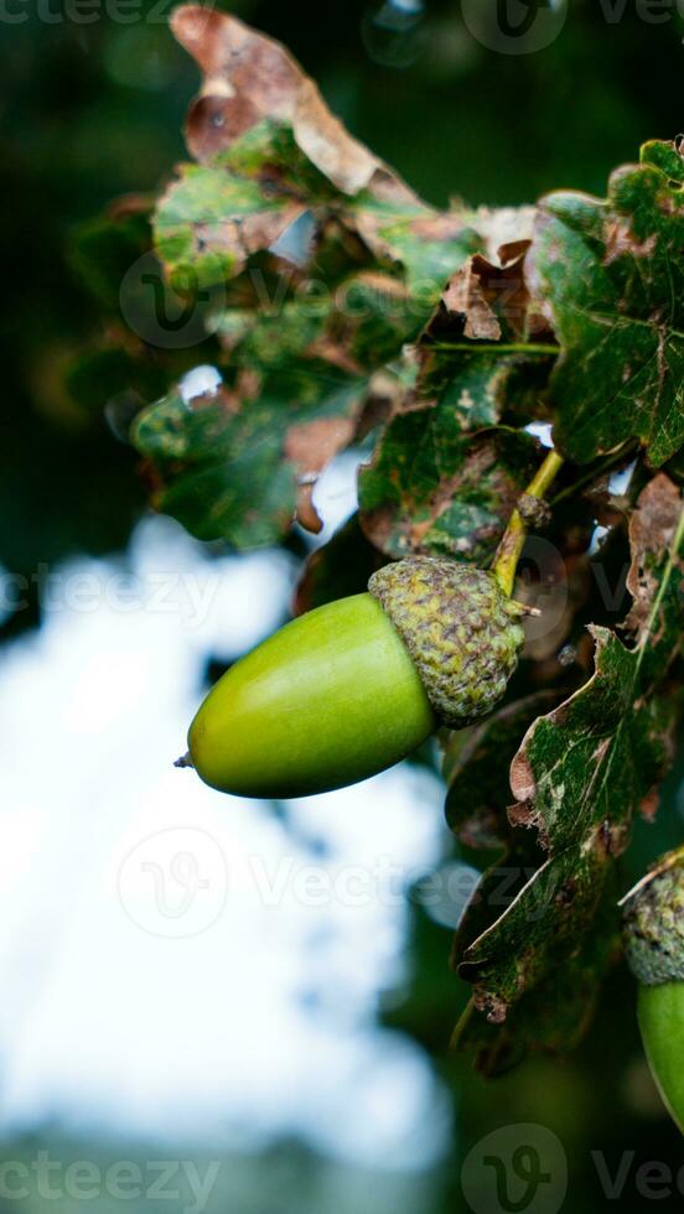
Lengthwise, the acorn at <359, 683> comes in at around 1 in.
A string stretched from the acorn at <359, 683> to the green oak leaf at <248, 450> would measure 2 in.
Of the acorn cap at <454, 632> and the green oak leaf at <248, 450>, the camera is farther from the green oak leaf.
